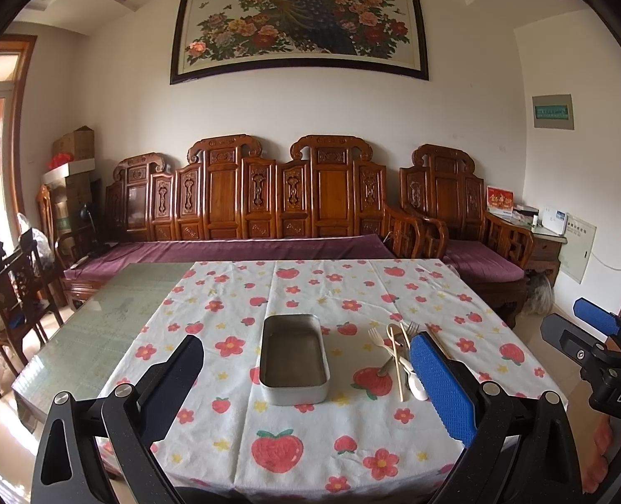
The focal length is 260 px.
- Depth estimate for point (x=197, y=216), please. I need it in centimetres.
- It's roughly 156.8 cm from the lens.
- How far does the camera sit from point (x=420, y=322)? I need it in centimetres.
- About 60.5 cm from the camera.
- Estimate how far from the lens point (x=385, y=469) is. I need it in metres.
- Looks like 0.261 m.
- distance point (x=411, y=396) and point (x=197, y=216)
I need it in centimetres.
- My estimate is 158.5 cm.
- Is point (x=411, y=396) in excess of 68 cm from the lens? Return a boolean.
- False
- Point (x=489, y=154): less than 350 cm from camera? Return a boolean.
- True
